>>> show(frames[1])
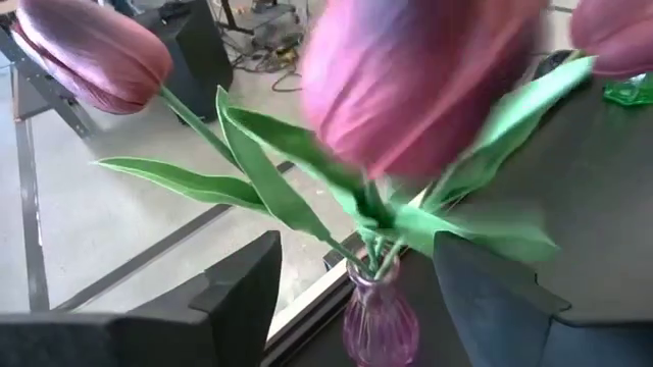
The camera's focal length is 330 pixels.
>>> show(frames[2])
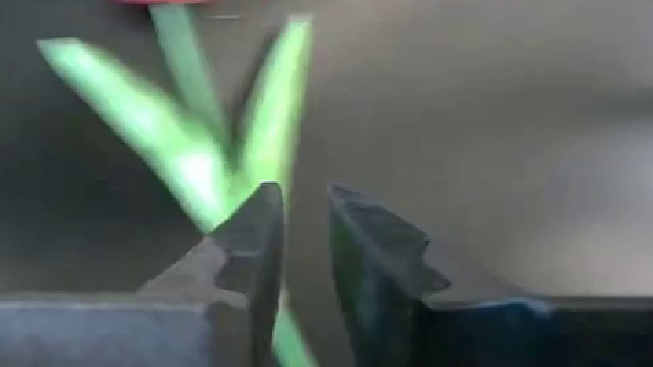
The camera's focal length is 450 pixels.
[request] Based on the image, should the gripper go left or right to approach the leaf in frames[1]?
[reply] left
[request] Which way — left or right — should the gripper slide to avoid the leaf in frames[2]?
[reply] right
